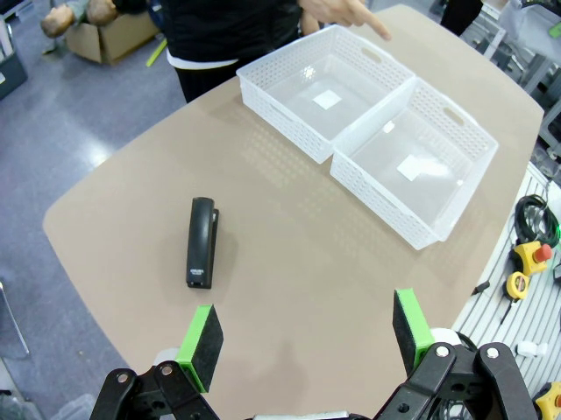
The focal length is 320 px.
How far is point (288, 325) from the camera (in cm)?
41.0
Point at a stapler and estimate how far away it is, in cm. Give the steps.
Pixel: (201, 240)
Edges: (197, 288), (206, 197)
Size in the image = sqrt((206 - 197)^2 + (288 - 197)^2) = 91 px
True size ≈ 11.9 cm
Distance = focal length * true size / size in the image = 320 * 11.9 / 91 = 41.8 cm
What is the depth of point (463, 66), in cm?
73.5
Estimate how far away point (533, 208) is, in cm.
69.0
